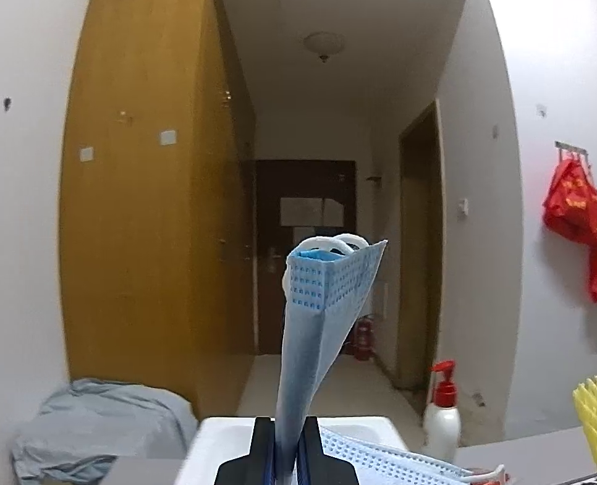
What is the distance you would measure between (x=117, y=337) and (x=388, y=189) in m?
2.62

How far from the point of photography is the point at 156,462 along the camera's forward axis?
0.50 m

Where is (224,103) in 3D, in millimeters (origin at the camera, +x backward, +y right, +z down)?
(-2107, -414, -832)

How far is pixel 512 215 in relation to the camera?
1412mm

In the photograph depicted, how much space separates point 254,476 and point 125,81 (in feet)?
5.55

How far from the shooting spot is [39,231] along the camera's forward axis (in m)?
1.24

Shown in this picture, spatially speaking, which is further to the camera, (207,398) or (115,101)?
(207,398)

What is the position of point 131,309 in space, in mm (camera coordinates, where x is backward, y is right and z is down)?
(-1379, -654, 241)

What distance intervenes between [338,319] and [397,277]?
304.7cm

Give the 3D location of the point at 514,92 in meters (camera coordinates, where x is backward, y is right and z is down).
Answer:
(-1.346, 0.898, -0.690)

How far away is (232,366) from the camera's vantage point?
2285 mm

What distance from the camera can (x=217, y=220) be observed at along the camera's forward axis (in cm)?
196.7

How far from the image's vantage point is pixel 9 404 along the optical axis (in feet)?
3.04

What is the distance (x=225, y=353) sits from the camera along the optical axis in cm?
208.6

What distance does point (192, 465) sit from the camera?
0.24m

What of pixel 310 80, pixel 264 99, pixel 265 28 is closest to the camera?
pixel 265 28

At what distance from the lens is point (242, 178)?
9.840ft

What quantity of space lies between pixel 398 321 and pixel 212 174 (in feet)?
6.24

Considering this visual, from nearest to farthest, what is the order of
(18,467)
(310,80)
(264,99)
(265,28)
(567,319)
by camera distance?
1. (18,467)
2. (567,319)
3. (265,28)
4. (310,80)
5. (264,99)

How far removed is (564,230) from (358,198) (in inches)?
109.97

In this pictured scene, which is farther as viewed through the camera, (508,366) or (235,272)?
(235,272)

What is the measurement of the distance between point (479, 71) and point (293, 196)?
8.525 feet

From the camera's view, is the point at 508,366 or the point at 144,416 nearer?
the point at 144,416
